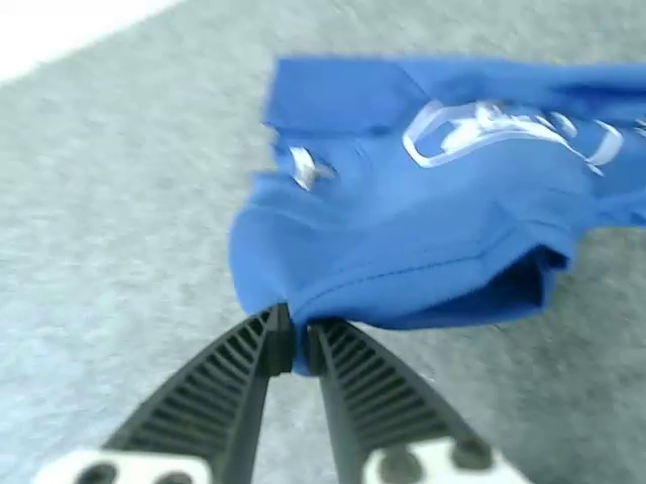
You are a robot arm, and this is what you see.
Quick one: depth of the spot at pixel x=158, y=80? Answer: 17.4 inches from the camera.
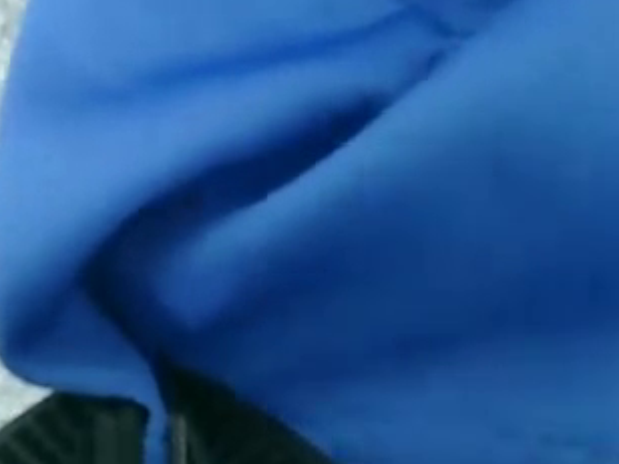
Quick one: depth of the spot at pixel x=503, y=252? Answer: 4.6 inches from the camera.
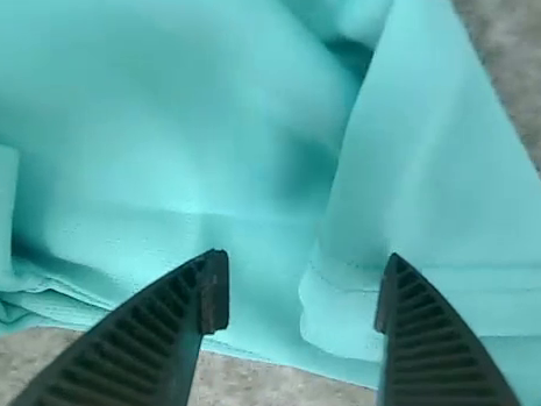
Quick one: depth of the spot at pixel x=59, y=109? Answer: 5.2 inches from the camera.
